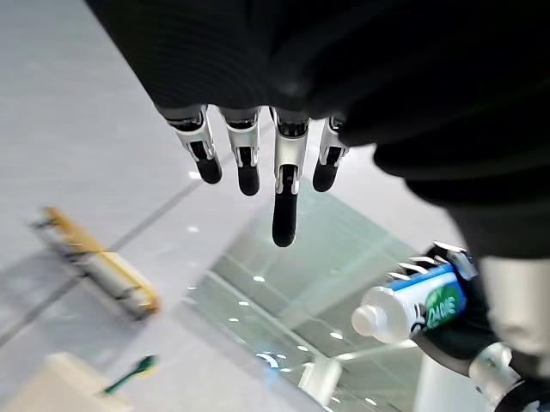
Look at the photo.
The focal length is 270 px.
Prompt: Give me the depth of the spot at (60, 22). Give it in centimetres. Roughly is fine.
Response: 94 centimeters

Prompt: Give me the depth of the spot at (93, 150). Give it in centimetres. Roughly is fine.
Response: 75 centimeters

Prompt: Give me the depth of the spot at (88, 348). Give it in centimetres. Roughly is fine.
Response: 53 centimeters

